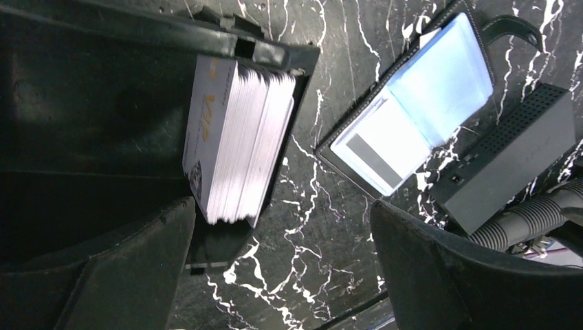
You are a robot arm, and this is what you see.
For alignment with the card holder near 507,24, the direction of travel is right.
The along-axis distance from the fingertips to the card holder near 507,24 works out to 0.151m.
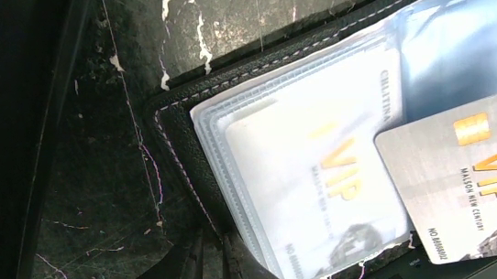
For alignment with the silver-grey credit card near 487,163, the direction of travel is right.
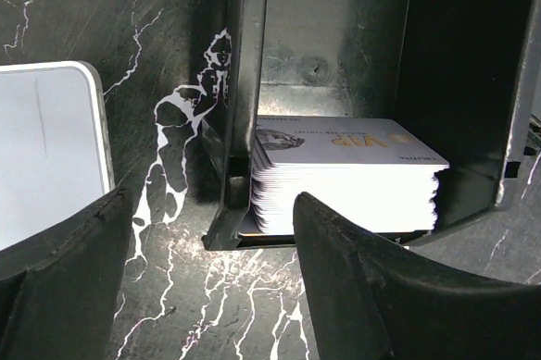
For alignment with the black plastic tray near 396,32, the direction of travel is right.
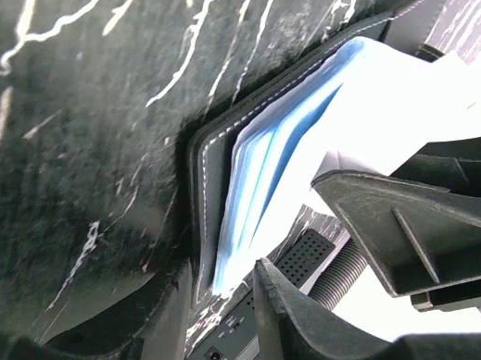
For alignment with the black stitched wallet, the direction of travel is right.
